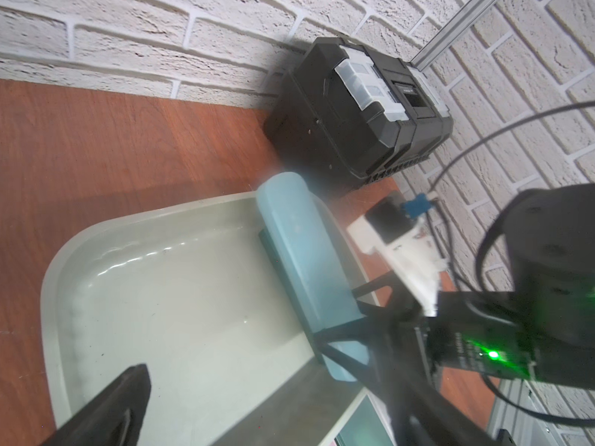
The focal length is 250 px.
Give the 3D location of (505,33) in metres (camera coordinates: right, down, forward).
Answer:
(0.439, -0.378, 0.600)

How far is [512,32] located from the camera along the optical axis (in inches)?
23.39

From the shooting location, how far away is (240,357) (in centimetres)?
27.6

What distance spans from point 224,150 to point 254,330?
0.266 metres

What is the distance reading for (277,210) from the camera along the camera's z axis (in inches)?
10.39

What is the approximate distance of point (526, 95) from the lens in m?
0.598

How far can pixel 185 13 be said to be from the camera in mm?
315

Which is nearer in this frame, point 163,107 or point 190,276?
point 190,276

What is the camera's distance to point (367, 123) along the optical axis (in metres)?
0.355

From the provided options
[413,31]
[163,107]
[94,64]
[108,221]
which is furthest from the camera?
[413,31]

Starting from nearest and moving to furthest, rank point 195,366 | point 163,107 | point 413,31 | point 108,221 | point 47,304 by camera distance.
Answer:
point 47,304, point 108,221, point 195,366, point 163,107, point 413,31

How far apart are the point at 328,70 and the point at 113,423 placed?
0.409m

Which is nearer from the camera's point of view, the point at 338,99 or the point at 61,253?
the point at 61,253

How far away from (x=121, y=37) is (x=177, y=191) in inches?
7.48

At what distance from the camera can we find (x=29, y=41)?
0.247 m

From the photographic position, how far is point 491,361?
0.210 metres

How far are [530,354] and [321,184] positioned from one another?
301mm

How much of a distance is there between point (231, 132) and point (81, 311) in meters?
0.328

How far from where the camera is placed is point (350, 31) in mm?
498

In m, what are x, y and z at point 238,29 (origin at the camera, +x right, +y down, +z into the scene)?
(-0.090, -0.270, 0.371)

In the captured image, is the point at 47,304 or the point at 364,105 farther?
the point at 364,105

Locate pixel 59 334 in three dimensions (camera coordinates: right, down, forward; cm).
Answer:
(-17.3, 7.6, 16.3)

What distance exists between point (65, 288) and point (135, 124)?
230 millimetres
